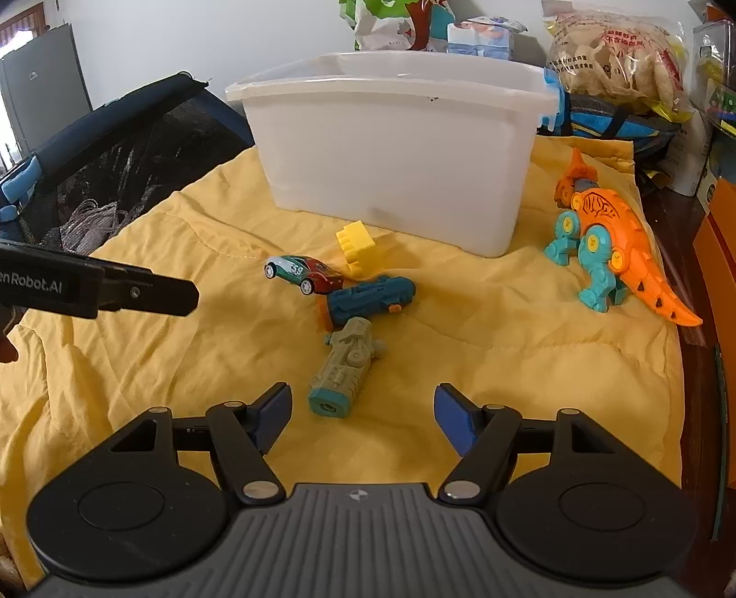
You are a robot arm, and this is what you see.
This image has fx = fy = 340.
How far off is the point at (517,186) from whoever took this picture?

It's roughly 208 mm from the lens.

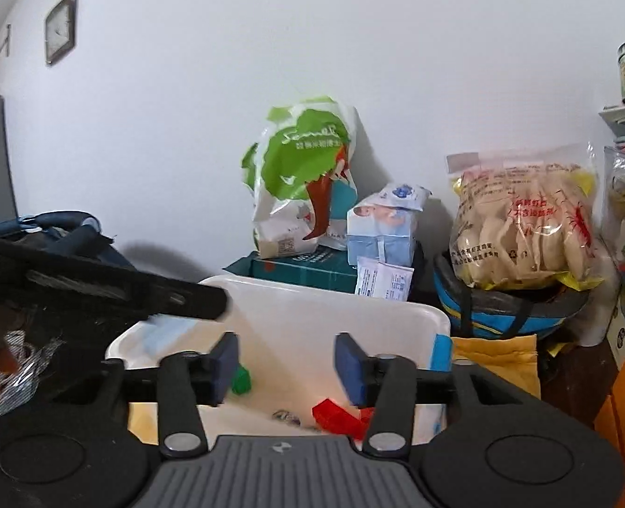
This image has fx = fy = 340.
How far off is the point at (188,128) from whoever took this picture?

It's roughly 801 mm from the lens.

